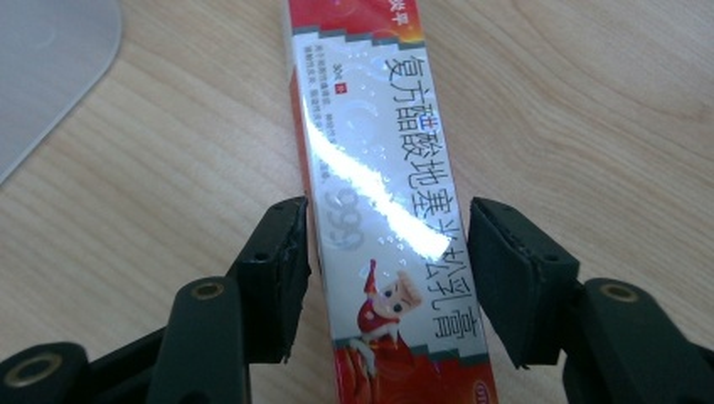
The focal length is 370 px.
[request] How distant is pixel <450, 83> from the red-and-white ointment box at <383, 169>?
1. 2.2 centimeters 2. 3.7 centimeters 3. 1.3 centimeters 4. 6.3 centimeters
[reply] 4
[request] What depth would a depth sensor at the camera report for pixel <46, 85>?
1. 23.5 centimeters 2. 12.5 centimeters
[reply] 2
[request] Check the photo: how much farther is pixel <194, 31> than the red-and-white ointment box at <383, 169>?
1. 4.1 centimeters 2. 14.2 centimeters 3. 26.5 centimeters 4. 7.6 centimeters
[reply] 1
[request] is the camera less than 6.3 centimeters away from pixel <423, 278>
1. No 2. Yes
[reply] 1
